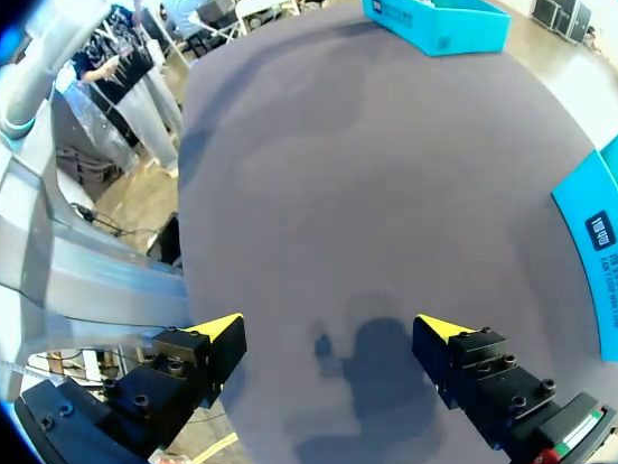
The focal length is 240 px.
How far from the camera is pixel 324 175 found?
1.164ft

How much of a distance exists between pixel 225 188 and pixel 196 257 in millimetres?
130

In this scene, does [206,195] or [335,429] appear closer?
[335,429]

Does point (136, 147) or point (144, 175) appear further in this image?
point (136, 147)

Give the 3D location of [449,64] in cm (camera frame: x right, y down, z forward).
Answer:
(31.8, -39.9, 37.5)

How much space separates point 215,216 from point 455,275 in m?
0.383

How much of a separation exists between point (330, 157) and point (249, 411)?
0.418 metres

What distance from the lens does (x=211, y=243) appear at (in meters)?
0.373

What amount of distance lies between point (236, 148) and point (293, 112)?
0.131m

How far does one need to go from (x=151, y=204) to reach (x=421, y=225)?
78.12 inches

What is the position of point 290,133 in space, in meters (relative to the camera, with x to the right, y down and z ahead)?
(-0.036, -0.177, 0.402)

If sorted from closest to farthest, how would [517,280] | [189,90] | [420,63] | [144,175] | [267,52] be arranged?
[517,280] < [420,63] < [267,52] < [189,90] < [144,175]

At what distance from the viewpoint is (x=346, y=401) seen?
0.246m

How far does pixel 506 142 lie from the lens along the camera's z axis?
11.32 inches

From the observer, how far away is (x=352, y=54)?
17.74 inches

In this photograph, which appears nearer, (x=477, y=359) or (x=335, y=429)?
(x=477, y=359)

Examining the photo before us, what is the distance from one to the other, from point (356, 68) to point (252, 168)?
323 millimetres

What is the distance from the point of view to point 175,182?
5.254 feet

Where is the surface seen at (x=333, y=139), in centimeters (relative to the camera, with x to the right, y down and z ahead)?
(3.8, -15.5, 37.3)

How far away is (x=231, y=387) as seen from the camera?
289 mm

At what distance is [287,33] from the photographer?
58.0 centimetres

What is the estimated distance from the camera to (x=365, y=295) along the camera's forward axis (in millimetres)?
285

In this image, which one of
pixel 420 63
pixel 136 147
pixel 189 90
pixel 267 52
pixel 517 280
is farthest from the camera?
pixel 136 147
